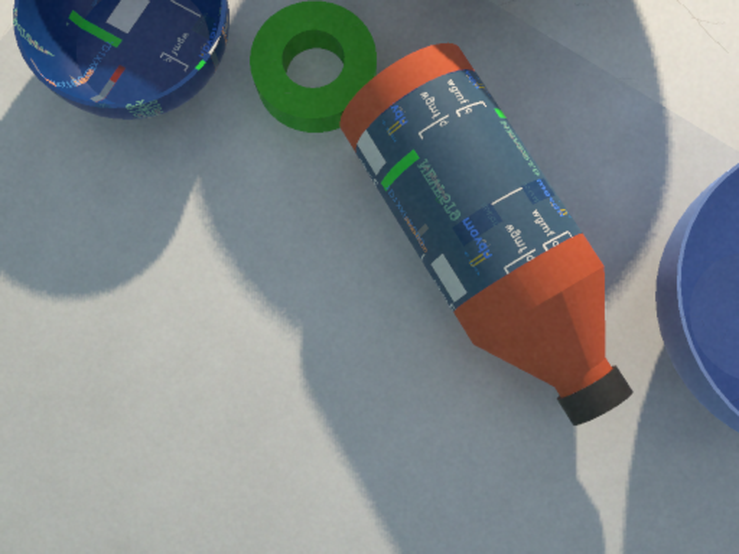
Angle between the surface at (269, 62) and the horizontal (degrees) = 0
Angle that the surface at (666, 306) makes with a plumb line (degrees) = 6
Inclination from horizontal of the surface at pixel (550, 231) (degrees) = 23
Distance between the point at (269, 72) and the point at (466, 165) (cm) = 12.4
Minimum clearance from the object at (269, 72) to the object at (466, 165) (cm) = 1.2
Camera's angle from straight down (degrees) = 11
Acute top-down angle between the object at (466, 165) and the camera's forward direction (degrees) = 29
